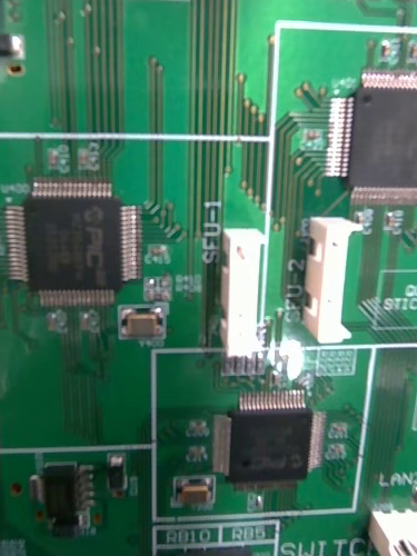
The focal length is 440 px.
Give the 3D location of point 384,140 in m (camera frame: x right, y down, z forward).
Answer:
(0.018, -0.014, 0.046)

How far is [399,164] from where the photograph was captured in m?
0.046

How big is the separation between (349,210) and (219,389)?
2.5 centimetres

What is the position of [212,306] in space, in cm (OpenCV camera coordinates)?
(0.0, 0.3, 4.9)

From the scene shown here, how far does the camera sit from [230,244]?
0.044 metres

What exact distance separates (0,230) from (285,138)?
31 millimetres

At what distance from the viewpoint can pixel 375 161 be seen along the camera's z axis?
0.151ft

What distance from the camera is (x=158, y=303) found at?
1.91 inches

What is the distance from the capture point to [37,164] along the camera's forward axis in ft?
0.140

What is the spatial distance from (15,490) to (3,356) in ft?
0.059

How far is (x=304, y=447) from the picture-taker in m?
0.055

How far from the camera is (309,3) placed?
0.136 ft

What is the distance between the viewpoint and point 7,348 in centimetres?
4.8

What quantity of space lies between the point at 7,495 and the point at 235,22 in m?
0.059

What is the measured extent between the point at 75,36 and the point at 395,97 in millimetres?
33

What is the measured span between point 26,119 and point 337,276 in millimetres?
35

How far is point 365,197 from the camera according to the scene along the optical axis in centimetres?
4.8

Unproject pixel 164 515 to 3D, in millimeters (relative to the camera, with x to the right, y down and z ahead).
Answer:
(-6, 30, 57)
